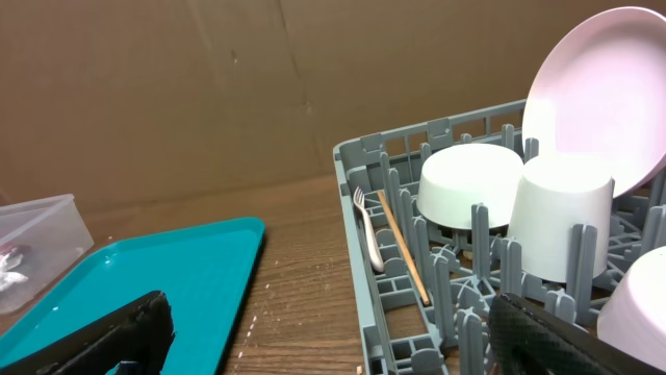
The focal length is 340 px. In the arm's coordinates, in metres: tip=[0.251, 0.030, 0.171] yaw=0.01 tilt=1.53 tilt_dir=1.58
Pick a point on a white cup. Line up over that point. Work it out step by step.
White cup: at (565, 186)
Spot straight below the gripper: below the image
Error right in the image ~ 0.159 m
Error up in the image ~ 0.149 m
Image right, in the arm's axes = (cos(yaw), sin(yaw)) = (cos(0.01), sin(0.01)) = (1.000, 0.010)
Image up, in the arm's axes = (-sin(yaw), cos(yaw)) = (-0.010, 1.000)
Move = error right * image right + error up * image up = 0.159 * (1.000, 0.010) + 0.149 * (-0.010, 1.000) = (0.158, 0.151) m
Target = tip + move = (0.251, 0.030) + (0.158, 0.151) = (0.409, 0.181) m
Length of the move = sqrt(0.158**2 + 0.151**2) = 0.219 m
Lined up to begin with (within 0.02 m)? 0.219 >= 0.02, so no
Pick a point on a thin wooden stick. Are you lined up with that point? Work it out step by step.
Thin wooden stick: at (380, 193)
Spot straight below the gripper: below the image
Error right in the image ~ 0.035 m
Error up in the image ~ 0.366 m
Image right, in the arm's axes = (cos(yaw), sin(yaw)) = (cos(0.01), sin(0.01)) = (1.000, 0.010)
Image up, in the arm's axes = (-sin(yaw), cos(yaw)) = (-0.010, 1.000)
Move = error right * image right + error up * image up = 0.035 * (1.000, 0.010) + 0.366 * (-0.010, 1.000) = (0.031, 0.366) m
Target = tip + move = (0.251, 0.030) + (0.031, 0.366) = (0.282, 0.396) m
Length of the move = sqrt(0.031**2 + 0.366**2) = 0.367 m
Lined up (within 0.02 m)? 0.367 >= 0.02, so no
